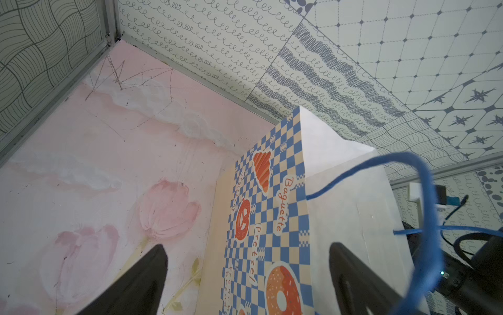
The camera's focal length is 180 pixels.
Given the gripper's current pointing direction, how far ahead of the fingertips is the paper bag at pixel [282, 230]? 6.2 cm
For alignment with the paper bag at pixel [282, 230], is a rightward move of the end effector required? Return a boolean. True
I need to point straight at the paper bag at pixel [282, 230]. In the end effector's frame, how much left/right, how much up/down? Right by 3.4 cm / down by 5.5 cm
